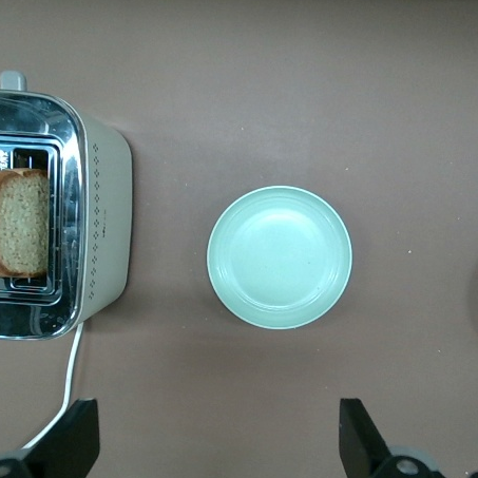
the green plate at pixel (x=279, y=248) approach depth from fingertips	0.42 m
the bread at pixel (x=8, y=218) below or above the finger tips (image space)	above
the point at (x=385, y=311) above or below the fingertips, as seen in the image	above
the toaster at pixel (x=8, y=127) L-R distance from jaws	0.22 m to the left
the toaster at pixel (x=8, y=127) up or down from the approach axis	up
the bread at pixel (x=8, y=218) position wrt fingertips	0.21 m to the left, 0.07 m up and 0.22 m forward
